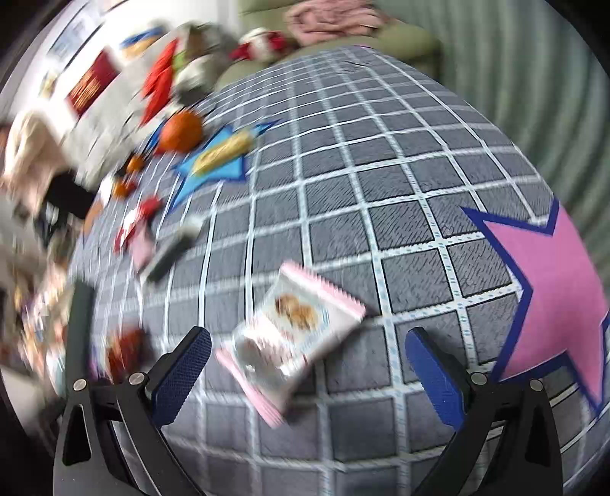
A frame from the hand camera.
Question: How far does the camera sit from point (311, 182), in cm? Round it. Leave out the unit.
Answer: 18

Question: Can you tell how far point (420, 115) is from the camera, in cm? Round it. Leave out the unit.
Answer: 18

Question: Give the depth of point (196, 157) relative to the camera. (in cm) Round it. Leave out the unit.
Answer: 28

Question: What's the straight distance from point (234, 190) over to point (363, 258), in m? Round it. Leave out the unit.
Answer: 0.14

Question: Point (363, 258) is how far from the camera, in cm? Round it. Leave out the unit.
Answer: 14

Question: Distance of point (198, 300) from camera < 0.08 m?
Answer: No

